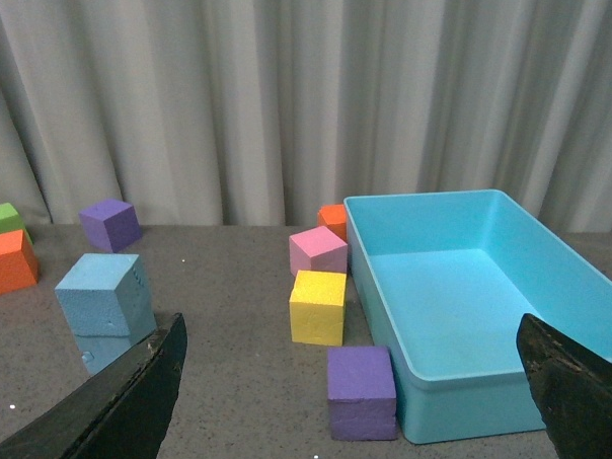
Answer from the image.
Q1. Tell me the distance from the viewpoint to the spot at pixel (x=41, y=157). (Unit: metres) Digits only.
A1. 0.67

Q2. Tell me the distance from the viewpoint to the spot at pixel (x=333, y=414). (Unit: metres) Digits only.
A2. 0.34

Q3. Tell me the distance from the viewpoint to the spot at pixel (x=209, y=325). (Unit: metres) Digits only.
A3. 0.50

